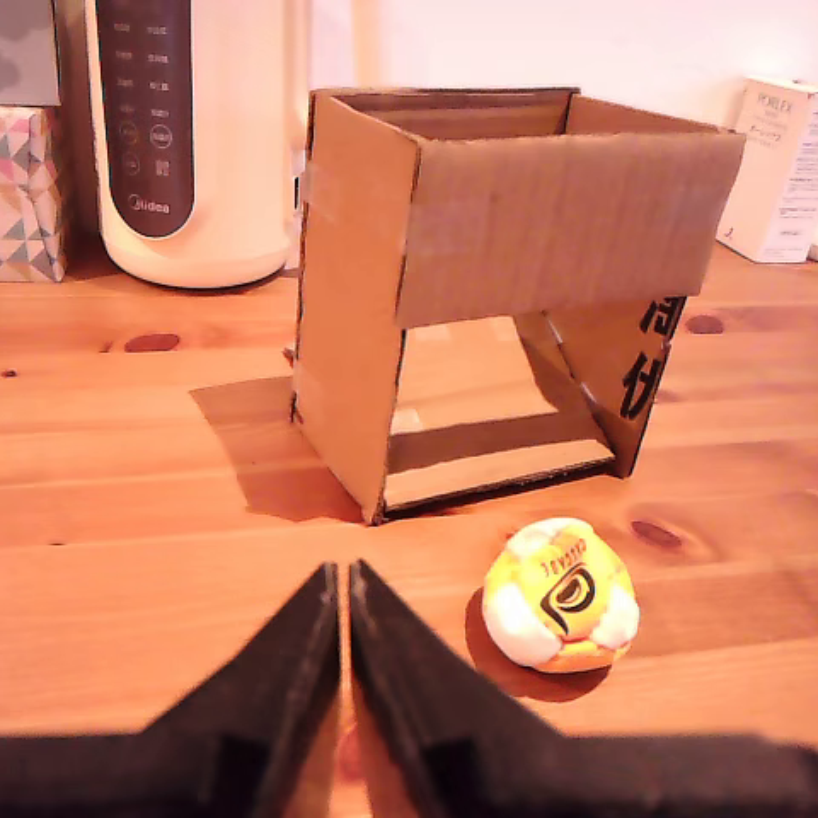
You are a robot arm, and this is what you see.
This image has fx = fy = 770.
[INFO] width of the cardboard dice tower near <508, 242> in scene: 17.8 cm.
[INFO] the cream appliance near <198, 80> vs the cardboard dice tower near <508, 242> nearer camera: The cardboard dice tower.
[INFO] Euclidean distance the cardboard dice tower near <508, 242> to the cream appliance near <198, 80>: 29.1 cm.
